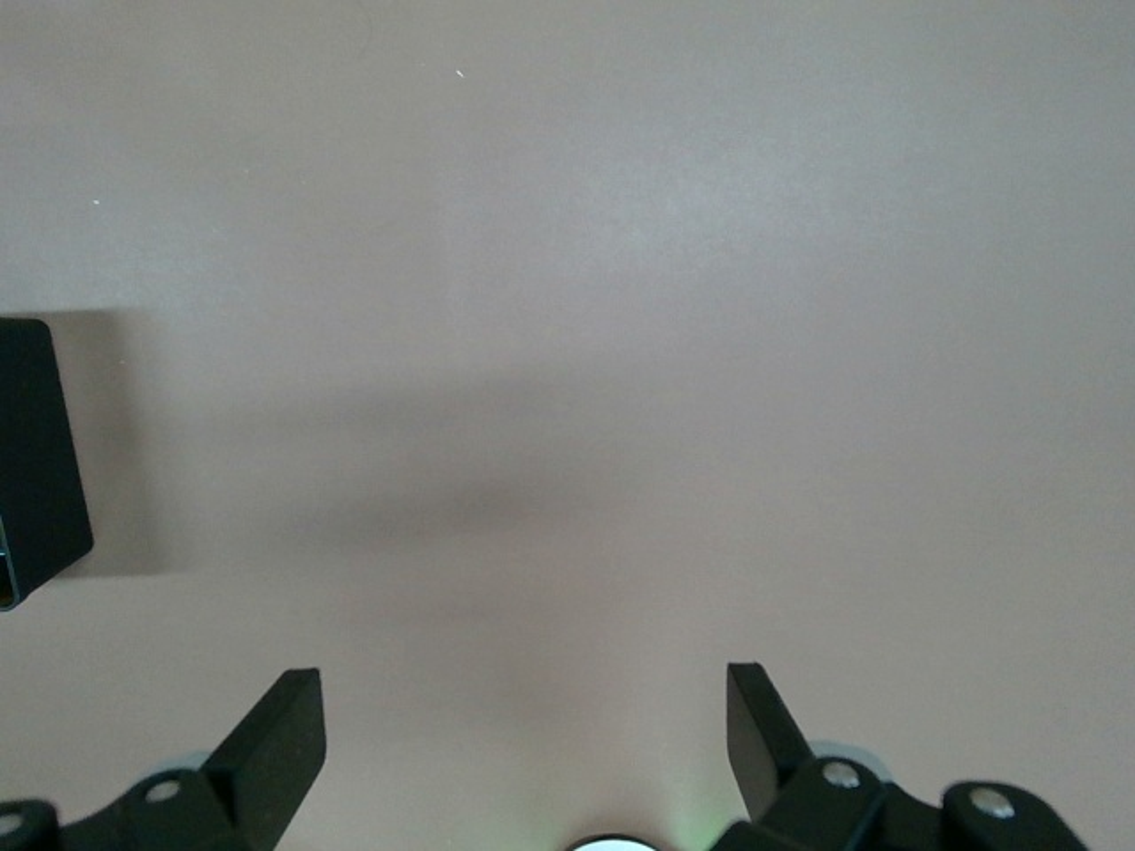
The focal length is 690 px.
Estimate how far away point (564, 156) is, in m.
0.58
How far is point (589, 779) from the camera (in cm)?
69.9
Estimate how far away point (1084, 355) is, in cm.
59.4
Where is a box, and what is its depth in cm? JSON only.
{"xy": [36, 461], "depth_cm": 58.1}
